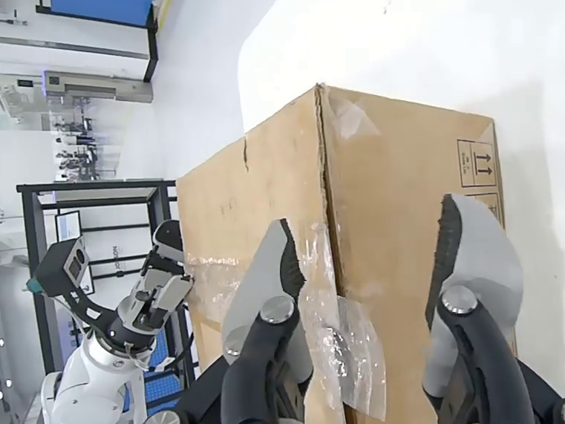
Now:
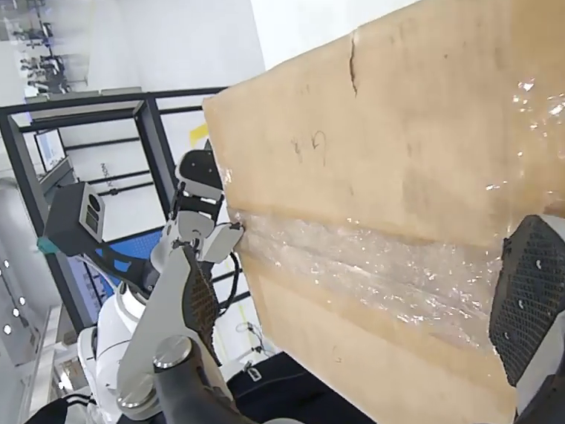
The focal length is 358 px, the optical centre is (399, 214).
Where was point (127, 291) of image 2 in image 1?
[93, 336]
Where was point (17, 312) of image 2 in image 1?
[1, 394]
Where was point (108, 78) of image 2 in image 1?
[135, 170]
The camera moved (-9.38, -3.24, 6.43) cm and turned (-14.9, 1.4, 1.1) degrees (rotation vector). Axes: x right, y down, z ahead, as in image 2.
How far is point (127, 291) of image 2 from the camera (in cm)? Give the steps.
Same point in image 1: (93, 336)
Lens distortion: too large to triangulate
Depth ~ 35.8 cm
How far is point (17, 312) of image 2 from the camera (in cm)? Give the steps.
Same point in image 1: (1, 394)
Lens distortion: too large to triangulate
Depth ~ 369.3 cm
